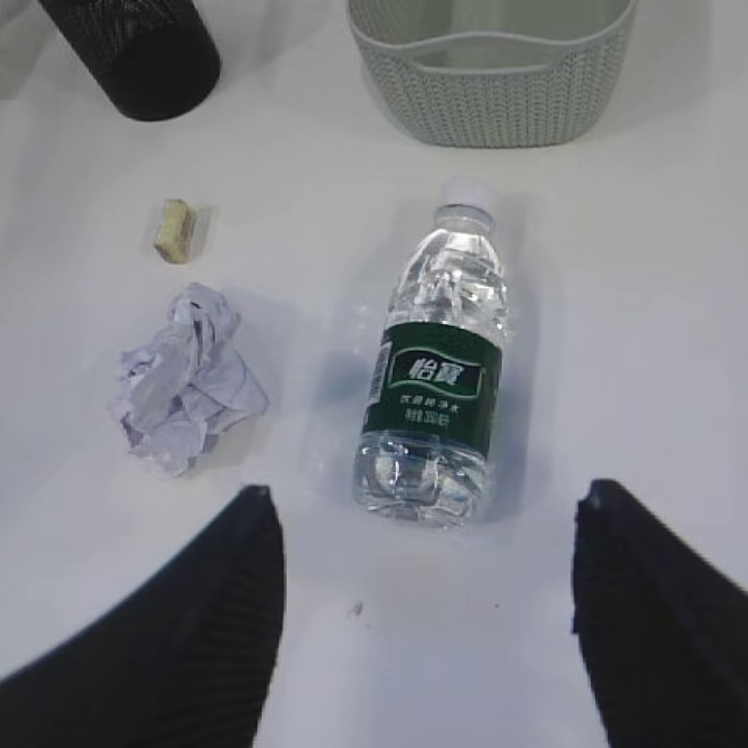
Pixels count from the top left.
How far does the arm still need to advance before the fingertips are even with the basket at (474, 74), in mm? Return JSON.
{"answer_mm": 307}
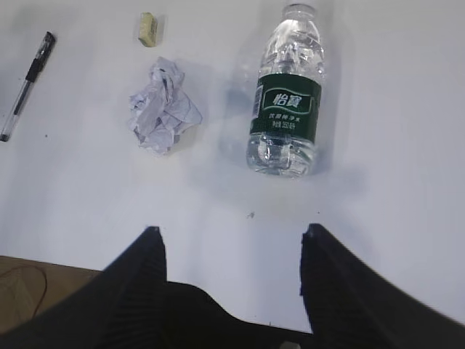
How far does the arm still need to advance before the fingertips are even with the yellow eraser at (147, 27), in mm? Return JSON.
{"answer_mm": 335}
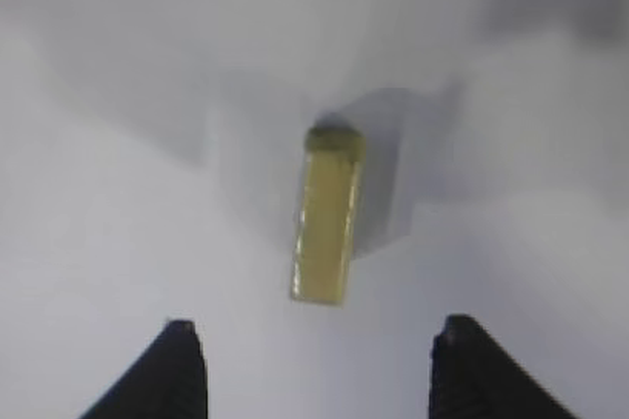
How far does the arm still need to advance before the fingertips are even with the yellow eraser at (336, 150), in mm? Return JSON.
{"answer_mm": 36}
